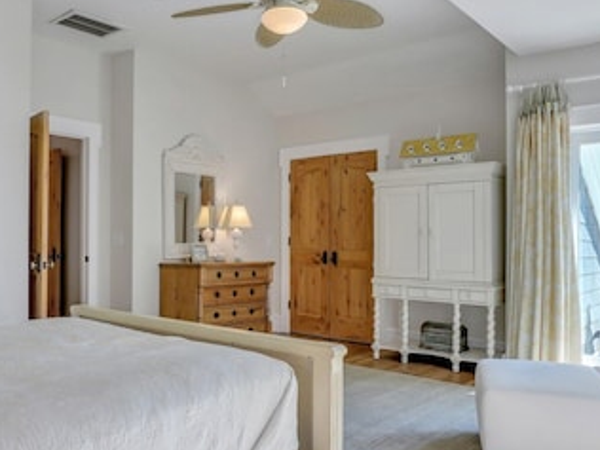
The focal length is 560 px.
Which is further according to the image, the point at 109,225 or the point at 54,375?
the point at 109,225

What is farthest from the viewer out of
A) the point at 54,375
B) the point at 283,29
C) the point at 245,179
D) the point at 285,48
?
the point at 245,179

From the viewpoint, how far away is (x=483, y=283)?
482 centimetres

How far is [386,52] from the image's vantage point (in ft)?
17.2

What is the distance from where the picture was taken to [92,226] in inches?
192

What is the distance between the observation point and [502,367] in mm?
3083

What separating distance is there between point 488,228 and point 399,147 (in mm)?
1353

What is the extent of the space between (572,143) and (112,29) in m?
3.67

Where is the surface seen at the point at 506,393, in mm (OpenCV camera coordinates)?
(930, 782, 2721)

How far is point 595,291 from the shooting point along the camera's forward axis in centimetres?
445

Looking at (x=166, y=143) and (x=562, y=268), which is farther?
(x=166, y=143)

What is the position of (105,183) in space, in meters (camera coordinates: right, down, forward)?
(-1.79, -0.38, 4.98)

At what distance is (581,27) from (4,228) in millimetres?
3962

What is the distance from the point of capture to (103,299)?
4954 millimetres

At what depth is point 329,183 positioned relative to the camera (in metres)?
6.19

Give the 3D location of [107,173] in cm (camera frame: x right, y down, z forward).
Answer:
(-178, -47, 499)

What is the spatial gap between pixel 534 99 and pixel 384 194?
143 cm

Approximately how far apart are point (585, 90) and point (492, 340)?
202 centimetres

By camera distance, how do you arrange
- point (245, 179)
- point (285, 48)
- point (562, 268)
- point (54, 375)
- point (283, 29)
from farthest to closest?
1. point (245, 179)
2. point (285, 48)
3. point (562, 268)
4. point (283, 29)
5. point (54, 375)

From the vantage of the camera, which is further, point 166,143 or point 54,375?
point 166,143

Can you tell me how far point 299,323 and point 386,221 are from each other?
5.81ft

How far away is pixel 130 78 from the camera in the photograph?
16.1 feet

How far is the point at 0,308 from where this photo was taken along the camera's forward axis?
3288 millimetres
